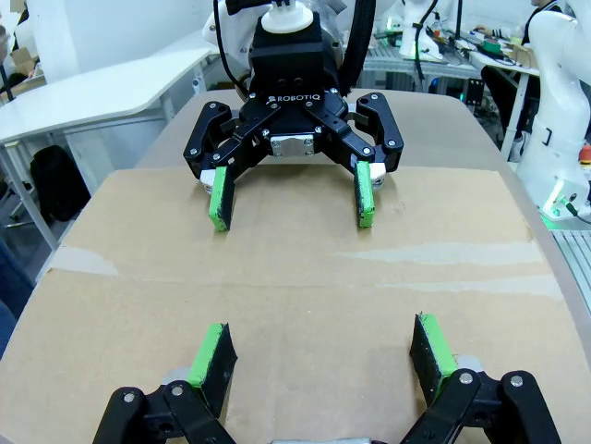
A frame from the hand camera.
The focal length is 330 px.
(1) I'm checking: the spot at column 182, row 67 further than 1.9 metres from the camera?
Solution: no
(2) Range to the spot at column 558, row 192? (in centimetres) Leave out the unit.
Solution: 50.6
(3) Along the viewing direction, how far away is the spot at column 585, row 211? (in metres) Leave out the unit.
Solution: 0.508
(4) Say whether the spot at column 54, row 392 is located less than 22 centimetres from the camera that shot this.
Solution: yes
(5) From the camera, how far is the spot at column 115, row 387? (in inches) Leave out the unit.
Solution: 5.4
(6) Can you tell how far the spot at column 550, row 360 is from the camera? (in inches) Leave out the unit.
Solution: 5.2
